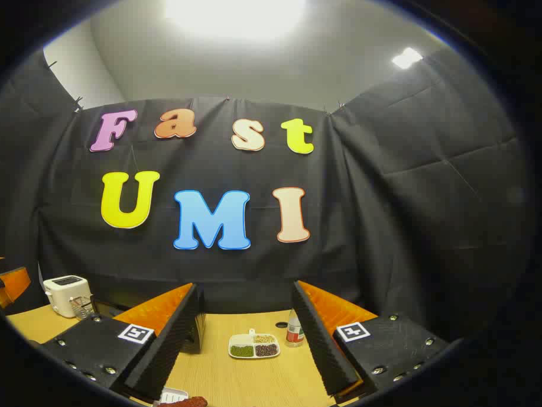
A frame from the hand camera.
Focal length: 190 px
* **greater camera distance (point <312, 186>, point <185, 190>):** Point <312, 186>
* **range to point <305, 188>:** 88.3cm
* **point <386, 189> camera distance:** 73.1cm
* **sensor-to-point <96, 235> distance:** 58.0cm
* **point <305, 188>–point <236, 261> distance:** 48.5cm
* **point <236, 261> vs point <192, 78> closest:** Point <236, 261>
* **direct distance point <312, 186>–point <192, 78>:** 198.1cm
